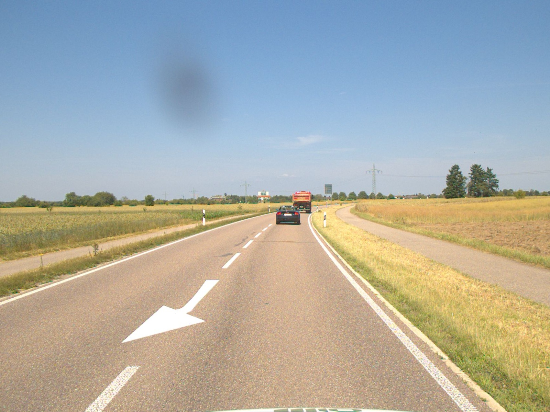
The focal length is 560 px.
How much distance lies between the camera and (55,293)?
9.31 metres

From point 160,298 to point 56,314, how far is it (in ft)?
5.60

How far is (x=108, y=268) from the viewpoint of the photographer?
12830 mm

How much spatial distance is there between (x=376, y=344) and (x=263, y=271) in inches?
257

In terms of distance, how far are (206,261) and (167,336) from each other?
26.6ft

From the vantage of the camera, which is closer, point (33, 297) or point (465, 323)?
point (465, 323)

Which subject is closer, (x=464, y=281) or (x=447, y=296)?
(x=447, y=296)

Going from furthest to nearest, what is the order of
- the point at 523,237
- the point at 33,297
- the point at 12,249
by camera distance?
the point at 523,237
the point at 12,249
the point at 33,297

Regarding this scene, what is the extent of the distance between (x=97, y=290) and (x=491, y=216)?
46.0 m

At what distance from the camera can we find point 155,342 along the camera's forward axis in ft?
20.0

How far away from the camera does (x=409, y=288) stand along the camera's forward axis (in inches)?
380

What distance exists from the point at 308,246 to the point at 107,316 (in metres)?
12.7

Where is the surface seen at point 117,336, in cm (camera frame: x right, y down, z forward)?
(-179, 142, 637)

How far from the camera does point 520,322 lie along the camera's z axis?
7258 mm

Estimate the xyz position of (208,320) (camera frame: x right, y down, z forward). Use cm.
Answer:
(-87, 142, 729)

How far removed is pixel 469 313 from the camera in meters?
7.38

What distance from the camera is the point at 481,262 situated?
17065 millimetres

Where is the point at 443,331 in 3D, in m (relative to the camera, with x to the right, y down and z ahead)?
(2.01, 1.43, 6.58)

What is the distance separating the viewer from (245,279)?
1107cm

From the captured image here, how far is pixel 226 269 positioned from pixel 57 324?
593 cm

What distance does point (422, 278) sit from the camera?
11175mm

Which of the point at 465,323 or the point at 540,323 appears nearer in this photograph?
the point at 465,323

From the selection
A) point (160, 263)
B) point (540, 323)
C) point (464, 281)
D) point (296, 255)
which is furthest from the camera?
point (296, 255)
